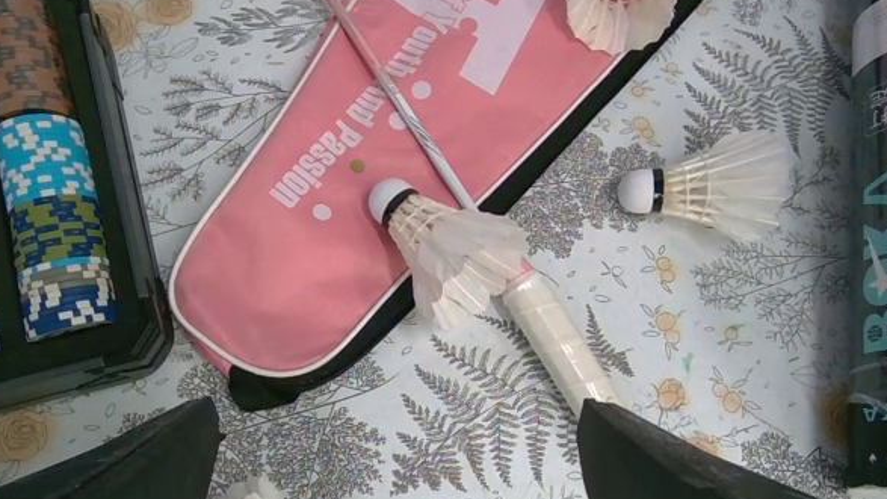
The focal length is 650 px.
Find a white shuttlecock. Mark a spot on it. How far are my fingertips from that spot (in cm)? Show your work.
Where the fingertips would meet: at (395, 417), depth ≈ 14.9 cm
White shuttlecock: at (724, 191), depth ≈ 36.6 cm
Ahead = object depth − fingertip depth = 36.6 − 14.9 = 21.7 cm
Right of the fingertips ≈ 18.3 cm
Down from the fingertips ≈ -10.0 cm
Straight-line distance = √(ahead² + right² + down²) = √(21.7² + 18.3² + (-10.0)²) = 30.1 cm
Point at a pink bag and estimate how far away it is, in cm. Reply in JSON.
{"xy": [287, 278], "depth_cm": 34.0}
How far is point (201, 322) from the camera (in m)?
0.327
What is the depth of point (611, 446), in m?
0.128
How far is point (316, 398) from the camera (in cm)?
35.0
